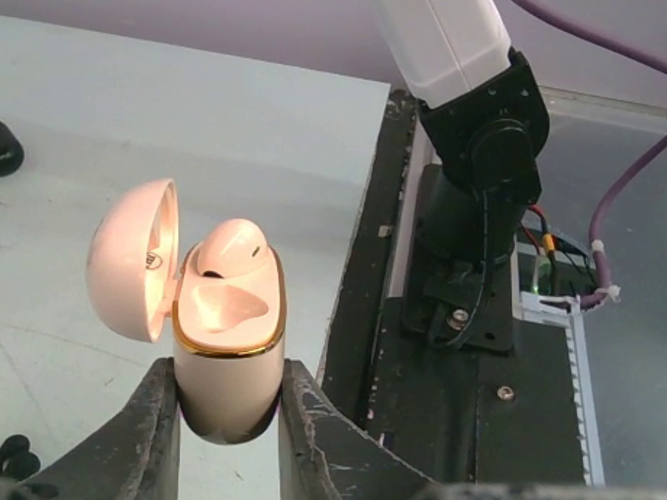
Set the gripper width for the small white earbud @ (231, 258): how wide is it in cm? Around 1.4 cm
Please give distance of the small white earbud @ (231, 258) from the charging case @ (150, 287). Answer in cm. Around 2.3 cm
